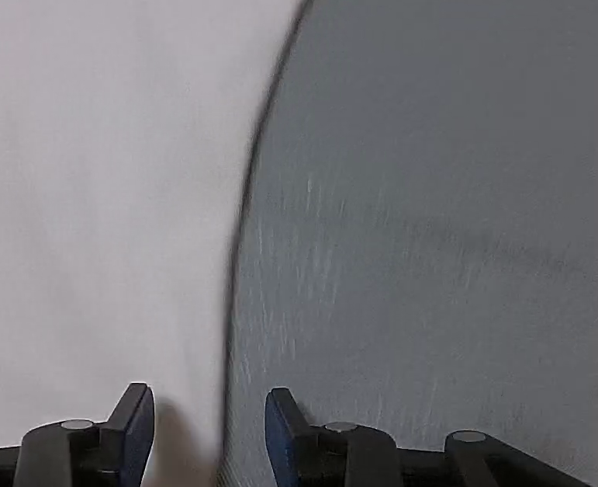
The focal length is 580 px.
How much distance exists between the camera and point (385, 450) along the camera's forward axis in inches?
3.56

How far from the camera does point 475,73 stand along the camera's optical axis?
0.769 feet

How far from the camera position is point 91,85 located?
23.3 cm

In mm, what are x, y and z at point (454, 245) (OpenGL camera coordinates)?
(59, 0, -213)

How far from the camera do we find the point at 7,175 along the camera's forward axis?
22.1 centimetres

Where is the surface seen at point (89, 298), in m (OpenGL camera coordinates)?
(-0.078, -0.021, -0.208)

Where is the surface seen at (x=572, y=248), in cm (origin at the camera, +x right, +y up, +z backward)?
(10.9, -0.1, -21.3)

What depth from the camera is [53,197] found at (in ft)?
0.716

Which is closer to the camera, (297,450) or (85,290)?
(297,450)

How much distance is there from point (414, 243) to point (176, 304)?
0.298 feet

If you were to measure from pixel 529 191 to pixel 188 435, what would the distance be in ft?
0.524

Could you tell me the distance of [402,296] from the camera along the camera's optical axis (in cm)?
20.8

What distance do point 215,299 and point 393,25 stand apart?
0.141 meters

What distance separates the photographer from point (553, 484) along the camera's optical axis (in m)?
0.076

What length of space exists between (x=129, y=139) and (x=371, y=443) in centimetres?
17.3

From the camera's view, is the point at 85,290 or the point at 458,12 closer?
the point at 85,290

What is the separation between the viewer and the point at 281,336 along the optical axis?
0.670 feet

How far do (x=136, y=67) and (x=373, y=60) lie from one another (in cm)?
10.1

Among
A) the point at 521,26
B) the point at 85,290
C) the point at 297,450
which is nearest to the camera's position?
the point at 297,450

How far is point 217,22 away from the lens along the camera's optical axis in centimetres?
24.1

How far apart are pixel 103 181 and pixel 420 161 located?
126mm

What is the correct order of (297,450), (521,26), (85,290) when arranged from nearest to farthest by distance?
(297,450) < (85,290) < (521,26)
